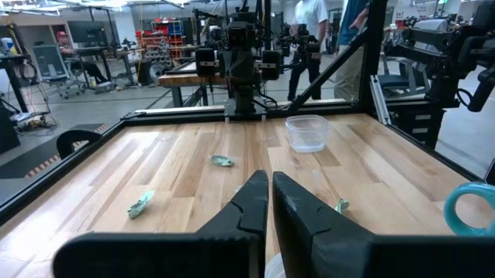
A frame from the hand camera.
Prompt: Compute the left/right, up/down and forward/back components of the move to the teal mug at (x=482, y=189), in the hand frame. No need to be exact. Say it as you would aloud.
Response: right: two hundred twenty-two millimetres, down: seventy-five millimetres and forward: one hundred twenty-one millimetres

